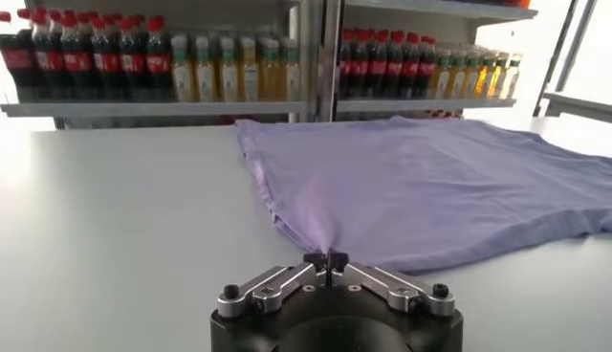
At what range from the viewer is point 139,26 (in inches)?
38.76

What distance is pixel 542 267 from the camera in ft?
0.892

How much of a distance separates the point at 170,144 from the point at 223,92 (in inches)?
24.53

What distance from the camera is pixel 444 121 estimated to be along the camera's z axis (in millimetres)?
706

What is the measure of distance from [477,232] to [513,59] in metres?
1.375

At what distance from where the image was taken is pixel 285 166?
0.425 m

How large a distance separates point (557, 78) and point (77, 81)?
281.1 centimetres

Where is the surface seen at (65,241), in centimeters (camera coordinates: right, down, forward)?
(-20.4, 5.1, 26.4)

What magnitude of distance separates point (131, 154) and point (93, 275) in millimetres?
246

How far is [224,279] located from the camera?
23.7cm

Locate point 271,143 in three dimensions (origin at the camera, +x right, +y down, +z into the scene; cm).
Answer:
(-5.6, -6.1, 50.5)

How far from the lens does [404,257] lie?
0.892 ft

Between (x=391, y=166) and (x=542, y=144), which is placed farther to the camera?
(x=542, y=144)

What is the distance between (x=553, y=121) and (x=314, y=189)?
2.444 feet

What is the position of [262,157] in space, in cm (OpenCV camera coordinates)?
(-6.1, -3.3, 44.2)

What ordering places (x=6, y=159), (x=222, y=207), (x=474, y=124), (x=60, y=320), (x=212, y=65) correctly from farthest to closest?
(x=212, y=65) > (x=474, y=124) > (x=6, y=159) > (x=222, y=207) > (x=60, y=320)

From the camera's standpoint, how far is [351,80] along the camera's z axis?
3.834ft

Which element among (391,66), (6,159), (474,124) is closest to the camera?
(6,159)

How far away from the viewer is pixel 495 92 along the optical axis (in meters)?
1.357

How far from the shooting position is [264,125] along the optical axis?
582mm

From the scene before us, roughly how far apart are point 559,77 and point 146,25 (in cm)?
260.5

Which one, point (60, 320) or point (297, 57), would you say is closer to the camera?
point (60, 320)
